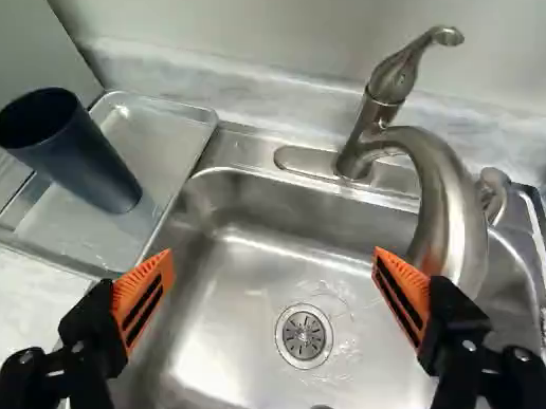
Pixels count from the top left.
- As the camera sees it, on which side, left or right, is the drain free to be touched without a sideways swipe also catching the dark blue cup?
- Right.
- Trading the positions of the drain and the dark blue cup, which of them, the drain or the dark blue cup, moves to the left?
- The drain.
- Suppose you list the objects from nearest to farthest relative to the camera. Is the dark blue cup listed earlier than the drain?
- Yes.
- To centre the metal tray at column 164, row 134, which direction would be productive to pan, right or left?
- Left.
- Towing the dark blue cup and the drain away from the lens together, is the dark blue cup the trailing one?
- Yes.
